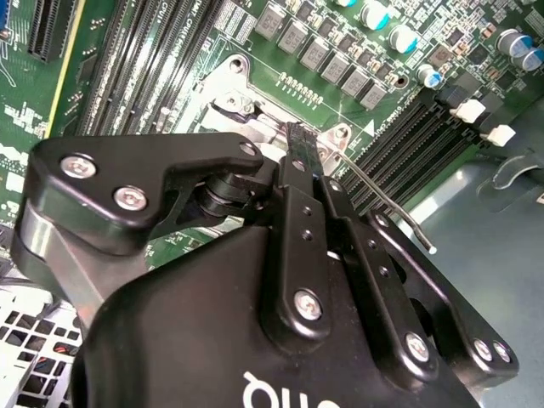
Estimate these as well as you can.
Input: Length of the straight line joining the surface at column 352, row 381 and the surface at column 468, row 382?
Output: 4.3cm
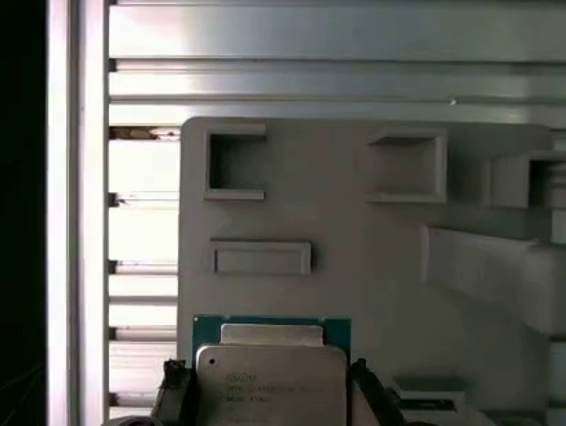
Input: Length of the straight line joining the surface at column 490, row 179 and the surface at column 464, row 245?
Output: 7.2cm
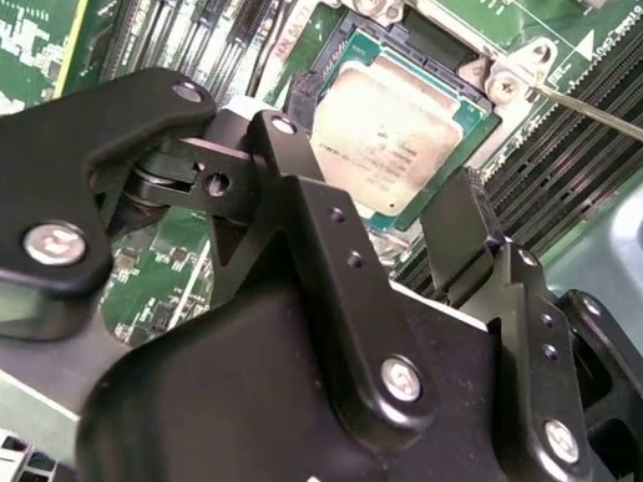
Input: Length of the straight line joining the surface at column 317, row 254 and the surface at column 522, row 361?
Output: 4.1cm
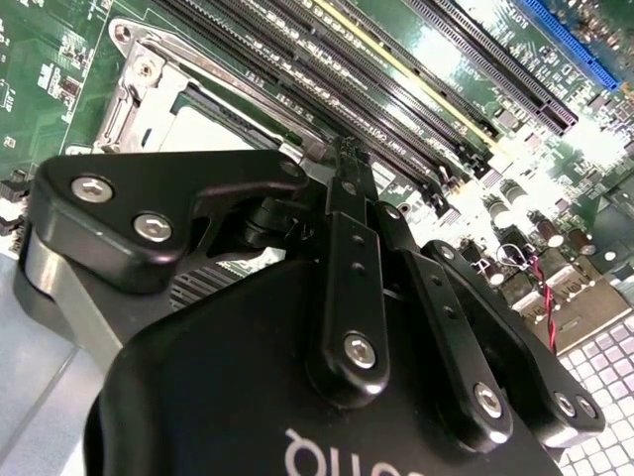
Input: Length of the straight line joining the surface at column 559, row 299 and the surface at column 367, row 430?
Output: 15.5cm
